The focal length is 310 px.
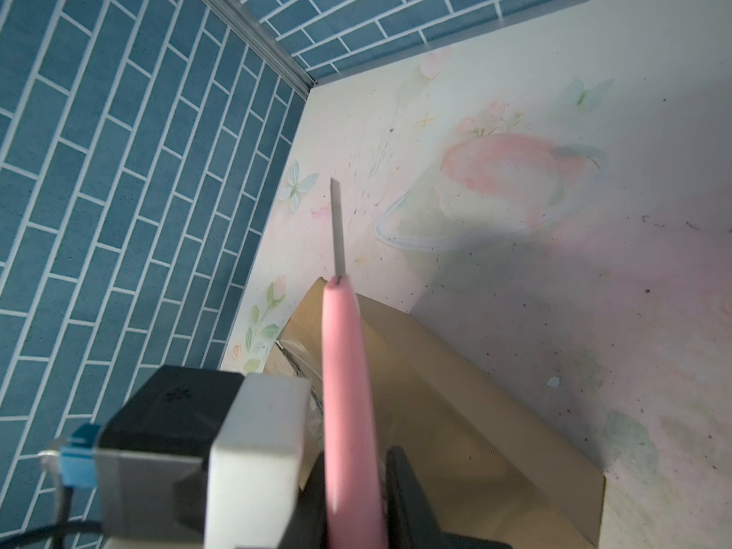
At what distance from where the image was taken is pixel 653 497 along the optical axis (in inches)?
9.49

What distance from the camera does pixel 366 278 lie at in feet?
1.528

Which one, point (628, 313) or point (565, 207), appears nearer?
point (628, 313)

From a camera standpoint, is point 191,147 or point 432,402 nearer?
point 432,402

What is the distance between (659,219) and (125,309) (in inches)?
29.70

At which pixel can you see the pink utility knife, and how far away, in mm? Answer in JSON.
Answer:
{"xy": [344, 380], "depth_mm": 75}

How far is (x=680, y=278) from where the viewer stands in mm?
269

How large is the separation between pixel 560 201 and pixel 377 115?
0.334 meters

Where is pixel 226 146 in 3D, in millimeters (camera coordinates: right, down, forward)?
(-289, -246, 640)

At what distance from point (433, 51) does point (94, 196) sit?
0.587 metres

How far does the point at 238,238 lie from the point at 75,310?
0.305m

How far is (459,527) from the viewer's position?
0.160 meters

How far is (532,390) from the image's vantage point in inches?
12.06

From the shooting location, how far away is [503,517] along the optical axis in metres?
0.152

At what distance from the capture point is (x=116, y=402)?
0.557 metres

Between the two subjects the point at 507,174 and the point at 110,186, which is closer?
the point at 507,174

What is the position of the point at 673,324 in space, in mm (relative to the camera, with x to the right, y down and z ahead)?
(254, 39, 263)

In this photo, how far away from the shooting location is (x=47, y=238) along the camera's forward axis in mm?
457
